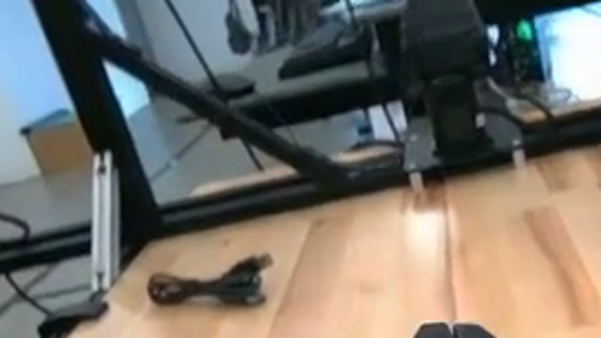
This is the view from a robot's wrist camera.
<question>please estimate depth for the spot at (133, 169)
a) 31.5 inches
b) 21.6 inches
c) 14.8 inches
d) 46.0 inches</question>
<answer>a)</answer>
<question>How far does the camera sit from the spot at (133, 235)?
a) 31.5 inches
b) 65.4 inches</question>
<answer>a)</answer>
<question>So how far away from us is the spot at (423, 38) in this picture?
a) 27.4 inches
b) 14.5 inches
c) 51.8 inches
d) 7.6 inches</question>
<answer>a)</answer>
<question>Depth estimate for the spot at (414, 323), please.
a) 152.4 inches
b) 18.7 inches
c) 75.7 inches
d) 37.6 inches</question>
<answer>b)</answer>
